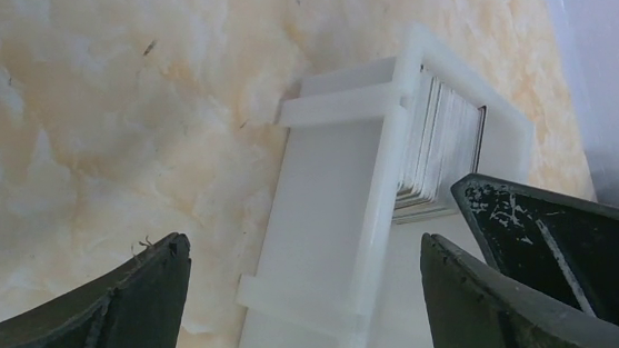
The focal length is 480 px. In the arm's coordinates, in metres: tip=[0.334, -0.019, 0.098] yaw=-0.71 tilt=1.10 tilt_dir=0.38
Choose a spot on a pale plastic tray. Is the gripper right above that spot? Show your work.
Pale plastic tray: at (336, 345)
Spot straight below the gripper: (174, 233)
Offset right in the picture ≈ 0.028 m
Offset up in the picture ≈ -0.038 m
Picture right, in the arm's axes = (cos(yaw), sin(yaw)) = (cos(-0.71), sin(-0.71)) = (0.758, -0.652)
Picture up, in the arm's axes = (-sin(yaw), cos(yaw)) = (0.652, 0.758)
Move = offset right × picture right + offset up × picture up = 0.028 × (0.758, -0.652) + (-0.038) × (0.652, 0.758) = (-0.004, -0.047) m
Target = tip + move = (0.334, -0.019) + (-0.004, -0.047) = (0.330, -0.066) m
Distance to move = √((-0.004)² + (-0.047)²) = 0.047 m
Lined up (within 0.02 m)? 0.047 ≥ 0.02, so no
